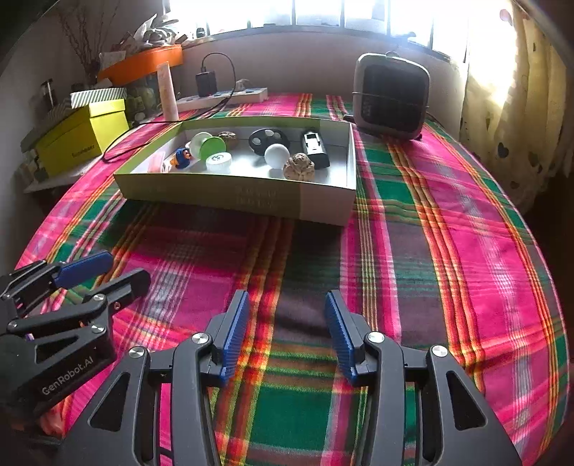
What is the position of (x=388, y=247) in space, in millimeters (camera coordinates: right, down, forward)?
(77, 5, 152)

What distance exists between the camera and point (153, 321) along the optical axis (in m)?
0.117

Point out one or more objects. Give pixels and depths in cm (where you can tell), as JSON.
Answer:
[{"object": "walnut", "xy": [299, 166], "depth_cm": 18.1}, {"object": "yellow box", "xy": [83, 136]}, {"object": "white round cap", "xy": [218, 162], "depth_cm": 19.8}, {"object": "white ball", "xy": [276, 155], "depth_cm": 20.7}, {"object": "grey heater", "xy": [391, 97], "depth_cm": 24.3}]

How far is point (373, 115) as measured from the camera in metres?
0.273

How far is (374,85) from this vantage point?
24.1 cm

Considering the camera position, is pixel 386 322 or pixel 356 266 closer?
pixel 386 322

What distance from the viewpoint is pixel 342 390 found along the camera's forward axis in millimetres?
91

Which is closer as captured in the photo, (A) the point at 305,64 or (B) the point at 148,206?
(B) the point at 148,206

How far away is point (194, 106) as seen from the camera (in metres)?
0.441

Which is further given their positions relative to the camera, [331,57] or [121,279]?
[331,57]

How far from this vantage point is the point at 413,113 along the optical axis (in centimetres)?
24.5

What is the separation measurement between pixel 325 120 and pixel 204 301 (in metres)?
0.232

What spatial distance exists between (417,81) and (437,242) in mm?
242

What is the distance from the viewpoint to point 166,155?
10.07 inches

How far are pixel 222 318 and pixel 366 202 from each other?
15.4 centimetres

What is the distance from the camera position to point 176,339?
0.110 m

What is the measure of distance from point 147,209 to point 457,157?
453 mm

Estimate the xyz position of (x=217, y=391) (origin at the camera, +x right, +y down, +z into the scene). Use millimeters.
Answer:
(-35, 79, 92)
